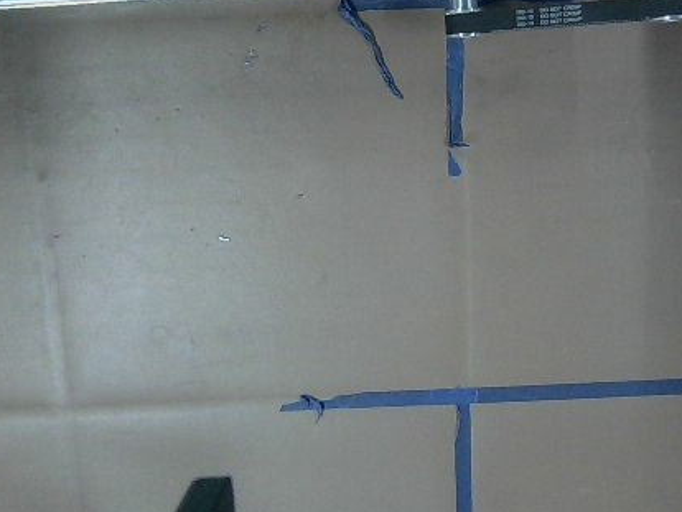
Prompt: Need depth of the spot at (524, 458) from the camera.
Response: 48.3 cm

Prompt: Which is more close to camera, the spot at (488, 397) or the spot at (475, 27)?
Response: the spot at (475, 27)

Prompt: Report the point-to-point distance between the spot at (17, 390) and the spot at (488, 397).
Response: 29.1 cm

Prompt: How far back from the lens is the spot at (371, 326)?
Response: 47.1 cm

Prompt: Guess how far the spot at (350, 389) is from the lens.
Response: 48.1 cm

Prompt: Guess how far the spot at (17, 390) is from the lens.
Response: 49.7 cm

